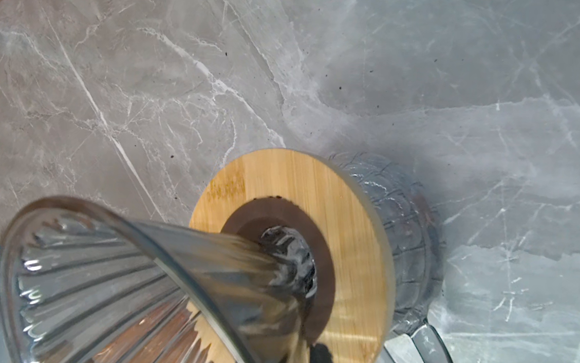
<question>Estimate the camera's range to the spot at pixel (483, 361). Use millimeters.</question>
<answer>The spot at pixel (483, 361) sits about 199 mm away.</answer>
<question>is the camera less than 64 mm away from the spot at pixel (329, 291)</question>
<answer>no</answer>
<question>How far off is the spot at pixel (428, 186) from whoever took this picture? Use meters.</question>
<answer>Somewhere near 0.215 m.</answer>
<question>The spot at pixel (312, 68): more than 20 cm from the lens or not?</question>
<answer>yes</answer>
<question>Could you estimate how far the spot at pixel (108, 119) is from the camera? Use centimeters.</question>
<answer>I'd estimate 38.9 cm.</answer>
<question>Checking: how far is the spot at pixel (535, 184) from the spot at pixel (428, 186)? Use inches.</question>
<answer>2.2 in or so.</answer>
